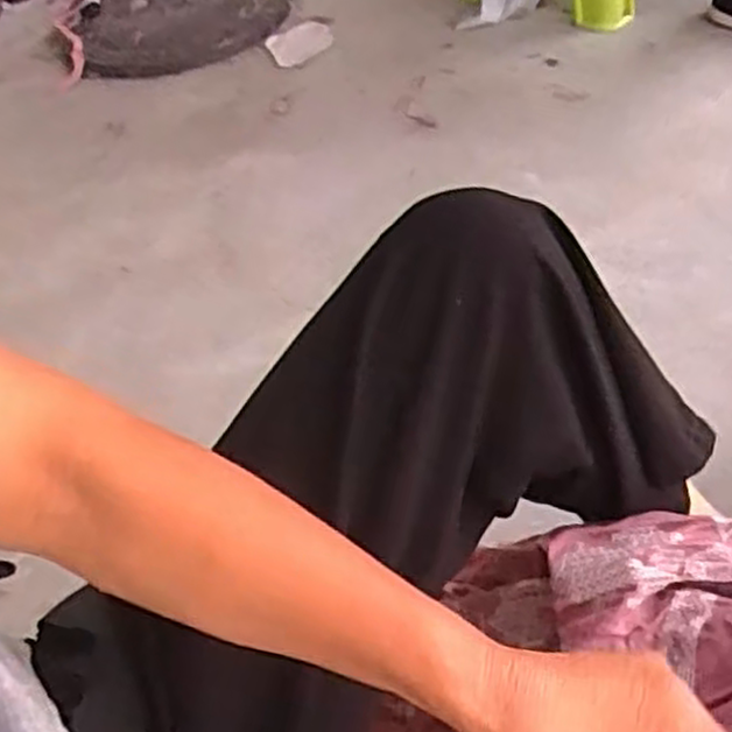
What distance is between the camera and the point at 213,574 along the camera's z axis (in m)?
0.35

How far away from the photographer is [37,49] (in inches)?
63.13

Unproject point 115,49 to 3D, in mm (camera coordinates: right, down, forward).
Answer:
(-397, -519, 1519)

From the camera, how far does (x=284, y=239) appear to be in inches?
44.31

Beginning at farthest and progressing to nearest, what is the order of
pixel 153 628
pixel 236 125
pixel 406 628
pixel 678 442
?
pixel 236 125 > pixel 678 442 > pixel 153 628 > pixel 406 628

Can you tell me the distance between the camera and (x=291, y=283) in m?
1.03

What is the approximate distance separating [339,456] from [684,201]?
741 mm

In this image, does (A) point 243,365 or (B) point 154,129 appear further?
(B) point 154,129

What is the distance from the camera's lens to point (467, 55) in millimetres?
1354

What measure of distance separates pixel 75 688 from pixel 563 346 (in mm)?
282

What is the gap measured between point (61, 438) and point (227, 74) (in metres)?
1.15

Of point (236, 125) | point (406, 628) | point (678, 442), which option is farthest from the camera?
point (236, 125)

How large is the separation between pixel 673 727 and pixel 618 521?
0.818ft

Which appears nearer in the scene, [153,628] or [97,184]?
[153,628]

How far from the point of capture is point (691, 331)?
2.937 ft

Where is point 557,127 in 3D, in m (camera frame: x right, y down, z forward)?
(0.267, -0.329, 1.174)

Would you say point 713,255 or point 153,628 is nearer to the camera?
point 153,628

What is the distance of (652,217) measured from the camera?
40.10 inches

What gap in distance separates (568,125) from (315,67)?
44.9 centimetres

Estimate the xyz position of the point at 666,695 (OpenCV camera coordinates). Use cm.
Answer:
(11.7, 12.9, 32.4)

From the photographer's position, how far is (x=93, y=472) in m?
0.35

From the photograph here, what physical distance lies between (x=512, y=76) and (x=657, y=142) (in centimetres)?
28.2

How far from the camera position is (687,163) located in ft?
3.54
